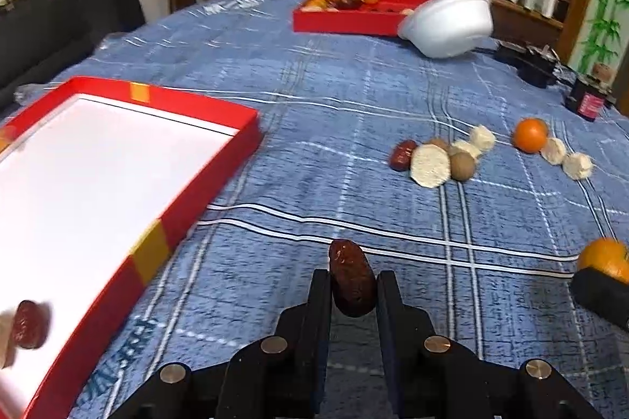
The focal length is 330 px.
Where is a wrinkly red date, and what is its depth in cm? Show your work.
Location: (354, 285)
Endpoints: (332, 279), (374, 275)
Apparent size = sqrt((374 - 332)^2 + (279 - 275)^2) = 42 px
Physical size ≈ 1.5 cm
Distance = focal length * physical size / apparent size = 330 * 1.5 / 42 = 11.8 cm
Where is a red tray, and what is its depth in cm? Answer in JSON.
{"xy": [381, 18], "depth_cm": 43.6}
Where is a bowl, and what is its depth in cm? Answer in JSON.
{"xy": [447, 26], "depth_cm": 36.3}
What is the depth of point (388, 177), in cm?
23.3
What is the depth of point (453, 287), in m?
0.173
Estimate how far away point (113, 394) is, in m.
0.104
